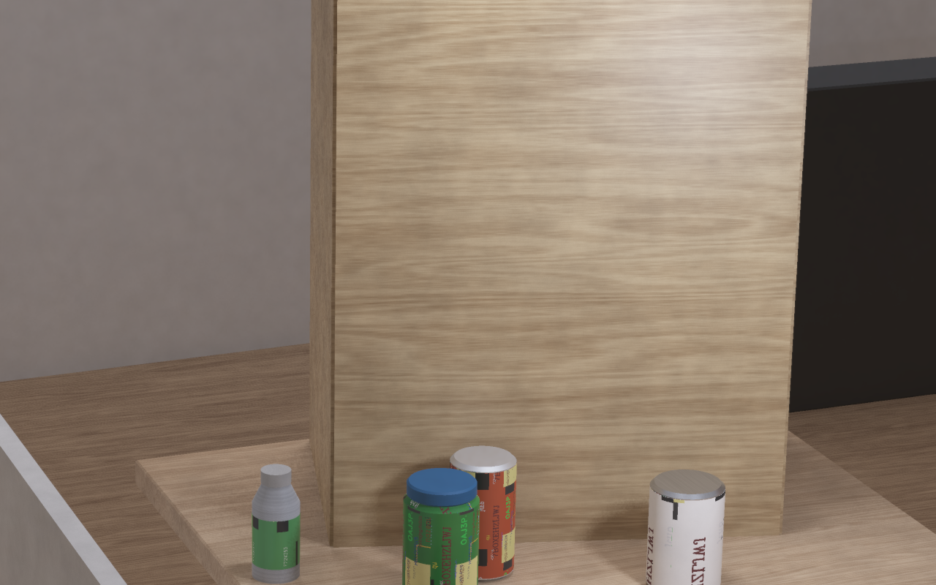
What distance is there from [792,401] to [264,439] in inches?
38.17

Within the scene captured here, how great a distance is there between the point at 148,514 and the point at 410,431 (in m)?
2.029

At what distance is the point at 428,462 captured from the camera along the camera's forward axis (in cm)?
304.9

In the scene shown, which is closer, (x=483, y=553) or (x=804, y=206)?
(x=483, y=553)

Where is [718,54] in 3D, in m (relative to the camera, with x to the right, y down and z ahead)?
(0.245, -0.233, 2.952)

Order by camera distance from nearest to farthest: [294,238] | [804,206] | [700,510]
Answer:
1. [700,510]
2. [804,206]
3. [294,238]

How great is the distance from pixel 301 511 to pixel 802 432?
7.873ft

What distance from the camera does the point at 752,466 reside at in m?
3.092

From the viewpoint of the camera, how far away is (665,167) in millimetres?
2981

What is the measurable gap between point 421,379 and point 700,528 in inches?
12.53

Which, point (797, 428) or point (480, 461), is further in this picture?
point (797, 428)

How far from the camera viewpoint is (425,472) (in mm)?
2917

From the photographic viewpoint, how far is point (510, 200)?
297.3cm

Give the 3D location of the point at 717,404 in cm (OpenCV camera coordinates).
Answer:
(25.4, 11.3, 306.6)

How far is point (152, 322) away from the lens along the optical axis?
5689mm

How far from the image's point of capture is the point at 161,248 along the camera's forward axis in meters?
5.651

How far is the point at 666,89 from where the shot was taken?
2.956m
